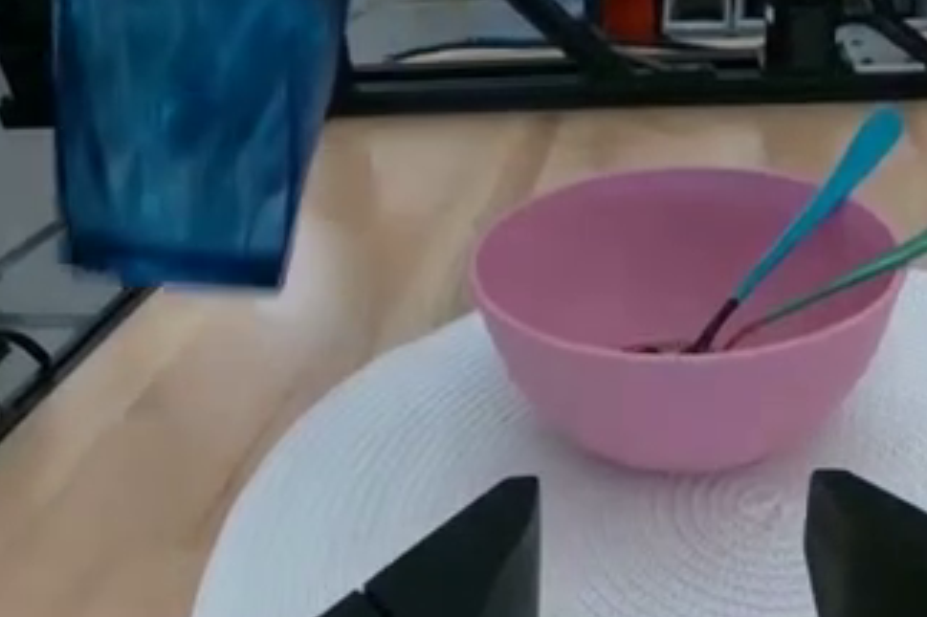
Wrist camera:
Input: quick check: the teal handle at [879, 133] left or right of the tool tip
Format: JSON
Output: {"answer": "right"}
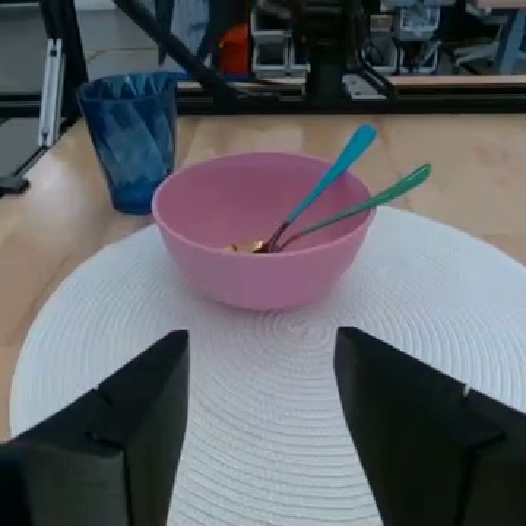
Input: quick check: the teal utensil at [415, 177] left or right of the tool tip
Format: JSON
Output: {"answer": "right"}
